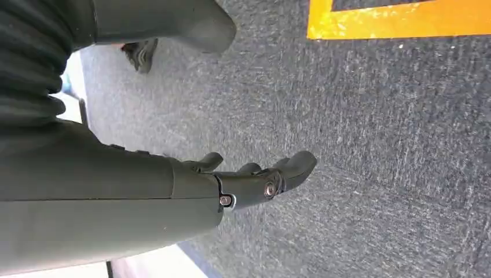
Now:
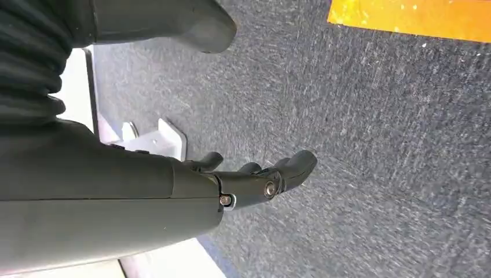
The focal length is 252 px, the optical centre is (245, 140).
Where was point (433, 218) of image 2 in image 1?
[445, 212]
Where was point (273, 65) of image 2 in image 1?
[261, 86]
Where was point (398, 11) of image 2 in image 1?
[370, 20]
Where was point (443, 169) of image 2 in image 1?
[443, 161]
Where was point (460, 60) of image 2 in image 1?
[436, 55]
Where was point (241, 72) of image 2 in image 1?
[232, 97]
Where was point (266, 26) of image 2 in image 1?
[250, 51]
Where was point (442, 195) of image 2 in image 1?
[449, 188]
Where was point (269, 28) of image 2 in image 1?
[253, 52]
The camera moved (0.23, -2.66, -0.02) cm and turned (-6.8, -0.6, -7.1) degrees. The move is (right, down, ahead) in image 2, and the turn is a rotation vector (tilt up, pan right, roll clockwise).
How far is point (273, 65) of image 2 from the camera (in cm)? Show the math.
In image 1: (261, 86)
Lens distortion: small
Corrected for the turn = (261, 86) rotated by (6.8, 0.6, 7.1) degrees = (273, 56)
Disparity in y = 56 - 65 = -9 px, too small to triangulate
Estimated depth ~ 80.4 cm
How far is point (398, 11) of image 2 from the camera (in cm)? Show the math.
In image 1: (370, 20)
Lens distortion: small
Corrected for the turn = (370, 20) rotated by (6.8, 0.6, 7.1) degrees = (398, -2)
Disparity in y = -2 - 11 = -13 px
Pixels from centre = -2 - 140 = -142 px
Depth = (focal length * move down - pixels from centre * move ahead) / disparity = (252 * (-2.66) - (-142) * (-0.02)) / (-13) = (-670.32 - 2.84) / (-13) = -673.16 / (-13) = 51.8 cm
